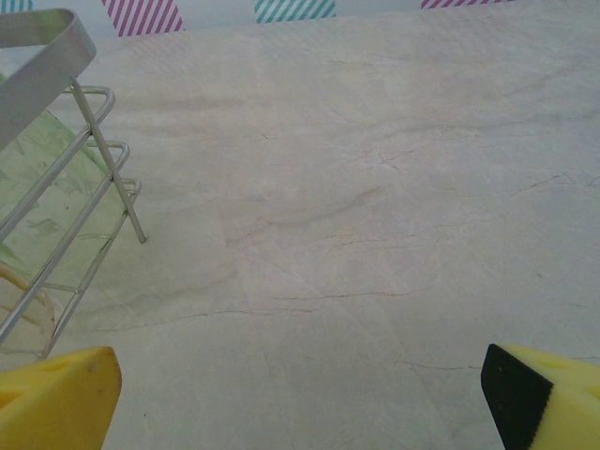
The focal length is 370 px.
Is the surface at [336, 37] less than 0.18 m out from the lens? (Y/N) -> N
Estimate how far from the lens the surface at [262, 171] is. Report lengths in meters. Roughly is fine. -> approx. 0.24 m
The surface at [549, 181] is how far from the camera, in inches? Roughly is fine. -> approx. 8 in
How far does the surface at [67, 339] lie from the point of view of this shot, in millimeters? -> approx. 183 mm
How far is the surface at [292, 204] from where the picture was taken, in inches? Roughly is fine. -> approx. 9 in
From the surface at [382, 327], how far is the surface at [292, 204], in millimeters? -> approx. 89 mm
